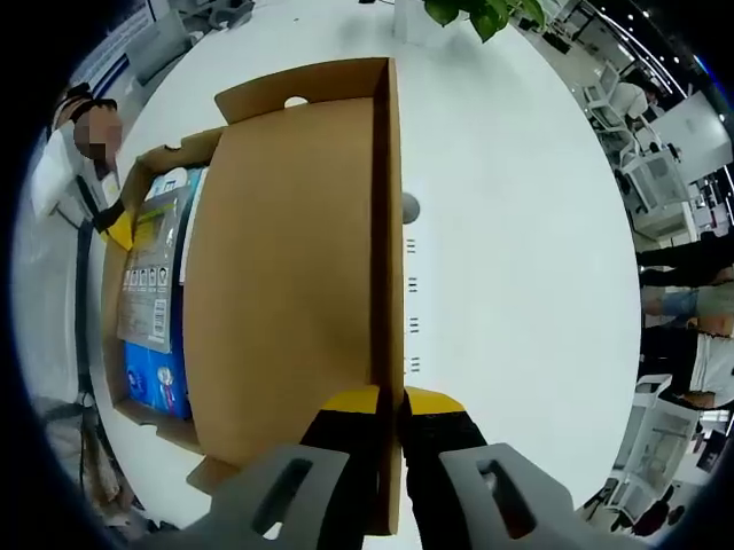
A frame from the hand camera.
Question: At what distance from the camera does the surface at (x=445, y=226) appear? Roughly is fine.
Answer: 27 cm

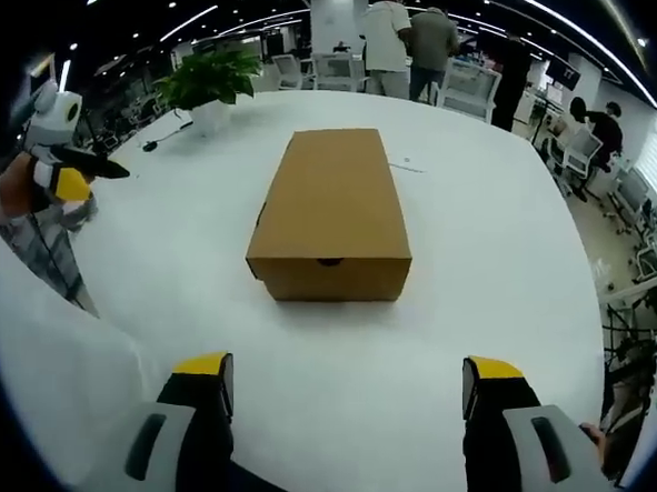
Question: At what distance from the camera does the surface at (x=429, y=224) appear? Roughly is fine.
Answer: 35 cm

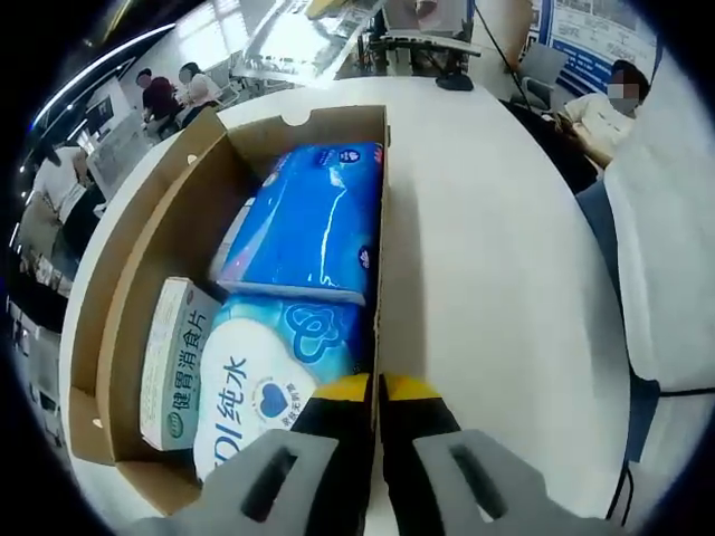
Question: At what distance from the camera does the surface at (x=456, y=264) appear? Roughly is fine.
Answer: 18 cm

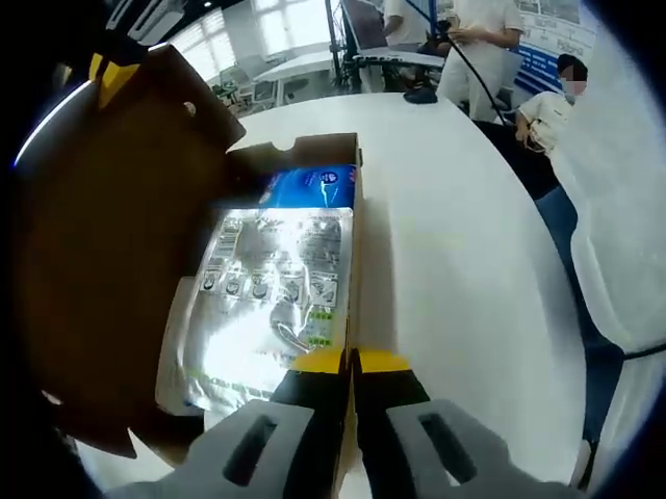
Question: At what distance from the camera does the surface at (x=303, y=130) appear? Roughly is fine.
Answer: 41 cm

